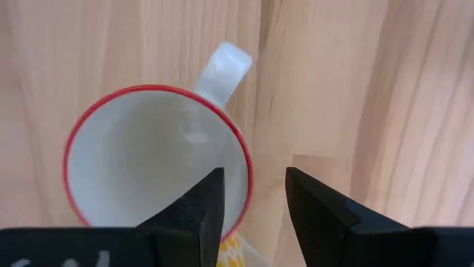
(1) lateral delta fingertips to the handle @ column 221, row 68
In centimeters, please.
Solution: left 1.6 cm
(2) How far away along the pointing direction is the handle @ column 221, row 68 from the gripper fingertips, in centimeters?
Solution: 1.7 cm
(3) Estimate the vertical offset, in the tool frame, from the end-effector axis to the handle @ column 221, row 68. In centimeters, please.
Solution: up 4.5 cm
